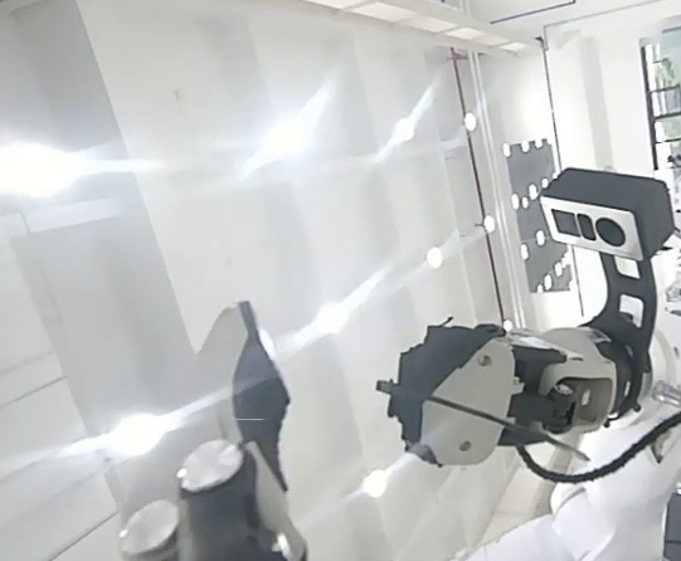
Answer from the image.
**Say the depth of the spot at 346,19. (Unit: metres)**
about 6.68 m

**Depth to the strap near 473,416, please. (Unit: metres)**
about 0.25 m

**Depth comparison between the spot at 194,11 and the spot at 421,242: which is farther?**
the spot at 421,242

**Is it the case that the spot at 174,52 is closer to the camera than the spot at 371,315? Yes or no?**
yes

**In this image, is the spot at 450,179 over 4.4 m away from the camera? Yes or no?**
yes

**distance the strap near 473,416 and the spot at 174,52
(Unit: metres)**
about 5.78 m

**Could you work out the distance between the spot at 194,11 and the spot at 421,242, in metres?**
about 3.29 m

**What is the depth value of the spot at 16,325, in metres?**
about 4.79 m

